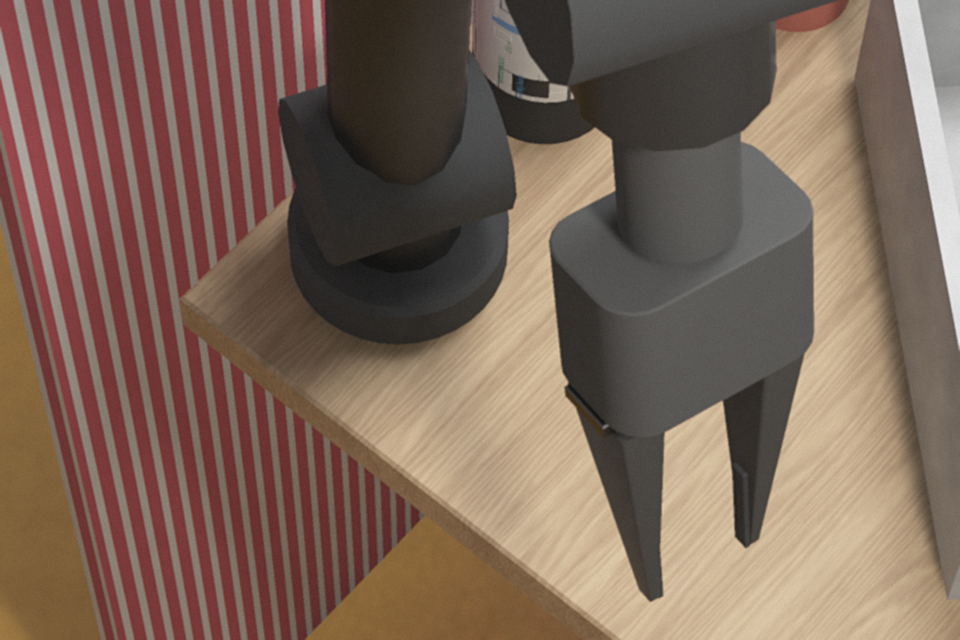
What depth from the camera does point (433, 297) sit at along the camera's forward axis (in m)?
1.513

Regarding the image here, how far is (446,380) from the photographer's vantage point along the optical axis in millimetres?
1530

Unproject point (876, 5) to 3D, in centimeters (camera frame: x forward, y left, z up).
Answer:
(154.4, -19.8, 15.7)

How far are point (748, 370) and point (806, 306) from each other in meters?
0.029

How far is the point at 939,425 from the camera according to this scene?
1463 millimetres

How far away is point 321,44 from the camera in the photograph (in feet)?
5.801

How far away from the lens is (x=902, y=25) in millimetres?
1492

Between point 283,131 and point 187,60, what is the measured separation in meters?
0.167

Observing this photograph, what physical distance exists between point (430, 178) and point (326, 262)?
3.85 inches

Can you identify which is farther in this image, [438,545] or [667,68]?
[438,545]

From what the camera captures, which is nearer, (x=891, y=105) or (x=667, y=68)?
(x=667, y=68)

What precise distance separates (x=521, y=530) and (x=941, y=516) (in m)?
0.201

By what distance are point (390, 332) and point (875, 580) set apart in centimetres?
26.6

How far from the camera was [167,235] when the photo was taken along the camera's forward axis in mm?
1758

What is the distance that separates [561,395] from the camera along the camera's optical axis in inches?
60.10

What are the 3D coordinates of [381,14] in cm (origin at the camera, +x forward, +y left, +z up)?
(131.2, 4.2, 13.0)

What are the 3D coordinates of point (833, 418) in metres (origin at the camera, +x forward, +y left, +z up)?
(1.522, -0.174, -0.049)

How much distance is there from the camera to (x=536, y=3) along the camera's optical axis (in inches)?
35.88

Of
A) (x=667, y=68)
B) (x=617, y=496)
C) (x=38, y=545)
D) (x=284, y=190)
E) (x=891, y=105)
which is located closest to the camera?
(x=667, y=68)

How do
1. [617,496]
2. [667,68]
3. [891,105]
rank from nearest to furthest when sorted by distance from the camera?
[667,68] → [617,496] → [891,105]

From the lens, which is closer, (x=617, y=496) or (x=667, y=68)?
(x=667, y=68)

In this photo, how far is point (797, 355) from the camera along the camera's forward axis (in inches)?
41.45

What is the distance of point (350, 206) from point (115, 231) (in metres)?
0.295
